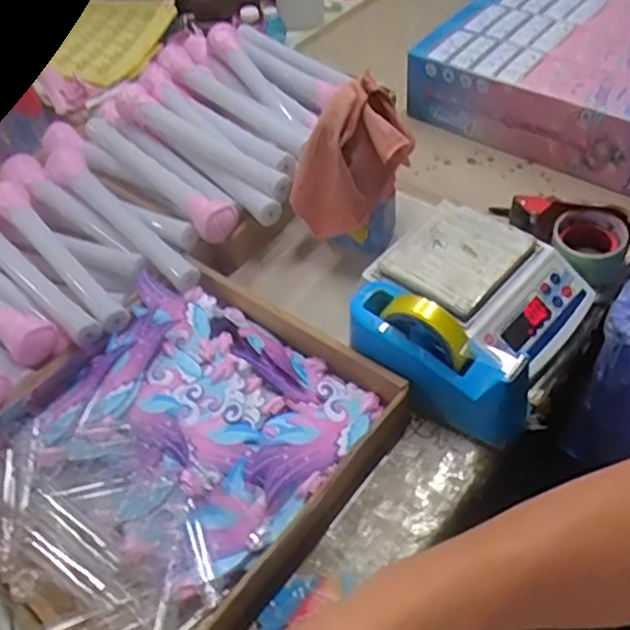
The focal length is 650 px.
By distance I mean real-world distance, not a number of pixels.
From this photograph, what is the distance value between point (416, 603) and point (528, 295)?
0.48 m

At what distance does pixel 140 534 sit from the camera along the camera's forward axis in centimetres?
61.0

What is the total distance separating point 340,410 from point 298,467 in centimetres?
8.0

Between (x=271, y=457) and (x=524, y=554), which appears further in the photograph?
(x=271, y=457)

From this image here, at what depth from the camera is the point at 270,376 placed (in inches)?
26.83

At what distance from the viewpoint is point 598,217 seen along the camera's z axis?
802mm

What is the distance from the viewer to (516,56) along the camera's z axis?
956 millimetres

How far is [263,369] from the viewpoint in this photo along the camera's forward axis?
684 mm

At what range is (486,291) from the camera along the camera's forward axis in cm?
71.8

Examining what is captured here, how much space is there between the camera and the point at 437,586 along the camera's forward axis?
328mm

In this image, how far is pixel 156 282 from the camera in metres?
0.81

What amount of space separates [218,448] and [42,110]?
0.73 m

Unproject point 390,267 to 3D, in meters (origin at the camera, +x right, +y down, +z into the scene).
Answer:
(0.088, -0.055, 0.758)

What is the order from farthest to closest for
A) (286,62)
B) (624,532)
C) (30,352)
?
(286,62)
(30,352)
(624,532)

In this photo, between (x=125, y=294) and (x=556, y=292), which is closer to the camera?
(x=556, y=292)

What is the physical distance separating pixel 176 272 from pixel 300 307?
162mm

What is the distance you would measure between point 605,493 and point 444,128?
2.657 ft

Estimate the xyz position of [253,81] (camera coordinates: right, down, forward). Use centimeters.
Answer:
(-9.9, -37.8, 104.9)

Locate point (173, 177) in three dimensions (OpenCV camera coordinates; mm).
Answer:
(-199, -192, 910)

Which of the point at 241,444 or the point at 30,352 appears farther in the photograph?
the point at 30,352

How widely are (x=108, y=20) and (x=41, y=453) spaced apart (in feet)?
3.07

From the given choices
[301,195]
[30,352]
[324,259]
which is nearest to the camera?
[30,352]

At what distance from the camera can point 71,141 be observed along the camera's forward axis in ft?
3.15
